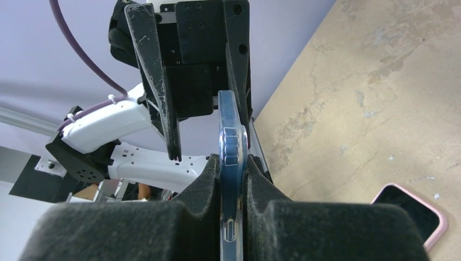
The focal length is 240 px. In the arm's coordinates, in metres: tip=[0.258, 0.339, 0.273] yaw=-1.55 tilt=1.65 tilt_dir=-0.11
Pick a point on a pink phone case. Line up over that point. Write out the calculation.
Pink phone case: at (441, 229)
Spot straight below the gripper: (455, 242)
Offset right in the picture ≈ -0.001 m
Offset up in the picture ≈ 0.012 m
Picture right, in the arm's axes = (cos(yaw), sin(yaw)) = (cos(-1.55), sin(-1.55)) = (0.021, -1.000)
Picture up, in the arm's axes = (-sin(yaw), cos(yaw)) = (1.000, 0.021)
Move = offset right · picture right + offset up · picture up = -0.001 · (0.021, -1.000) + 0.012 · (1.000, 0.021) = (0.012, 0.001) m
Target = tip + move = (0.258, 0.339) + (0.012, 0.001) = (0.270, 0.340) m
Distance to move = √(0.012² + 0.001²) = 0.012 m
Lined up to begin with (within 0.02 m)? 0.012 < 0.02, so yes
